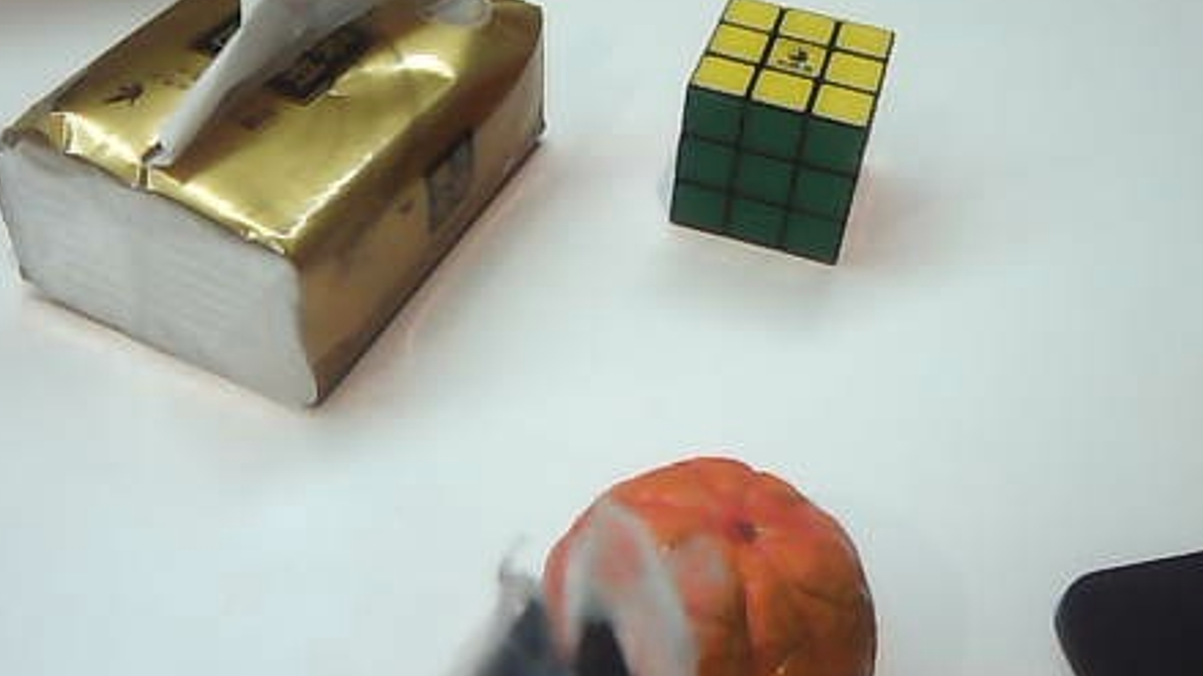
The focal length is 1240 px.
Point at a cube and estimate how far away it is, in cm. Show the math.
Location: (786, 80)
Endpoints: (746, 239), (804, 11)
Size in pixels = √((804 - 746)² + (239 - 11)²) = 235 px
Actual size ≈ 7.7 cm
Depth = focal length · actual size / size in pixels = 1240 · 7.7 / 235 = 40.6 cm
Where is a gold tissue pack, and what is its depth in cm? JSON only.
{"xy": [258, 258], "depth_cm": 31.0}
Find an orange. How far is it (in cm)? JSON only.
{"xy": [780, 608], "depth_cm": 23.3}
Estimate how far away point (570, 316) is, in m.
0.38
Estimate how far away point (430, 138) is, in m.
0.35
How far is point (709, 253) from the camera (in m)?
0.40
